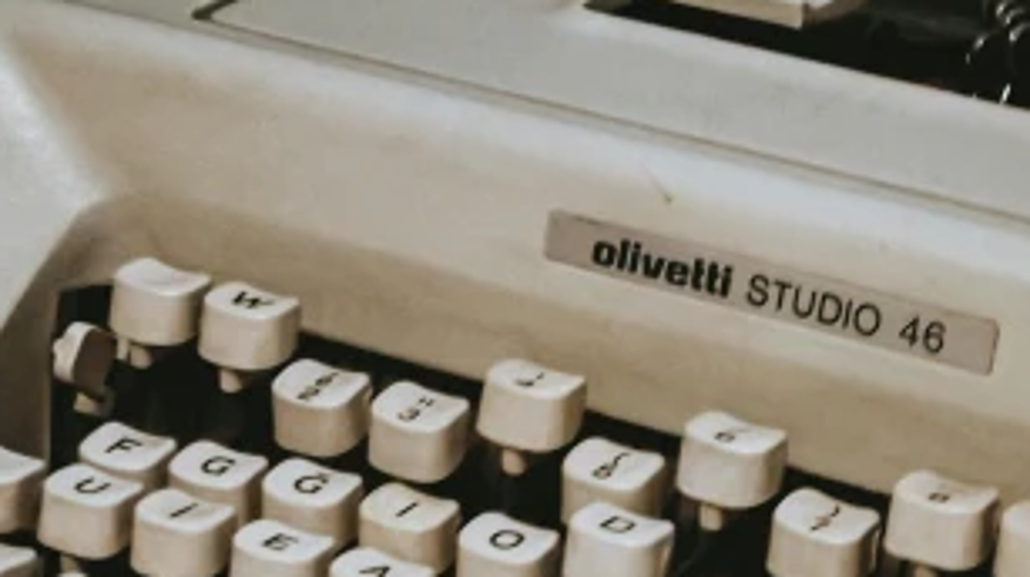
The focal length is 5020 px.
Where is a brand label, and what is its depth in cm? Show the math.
Location: (776, 293)
Edge pixels: (548, 233), (994, 350)
Size in the image = √((994 − 548)² + (350 − 233)²) = 461 px
Physical size ≈ 8.1 cm
Depth = focal length × physical size / size in the image = 5020 × 8.1 / 461 = 88.2 cm
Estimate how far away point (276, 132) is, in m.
0.939
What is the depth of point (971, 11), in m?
0.999
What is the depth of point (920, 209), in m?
0.881
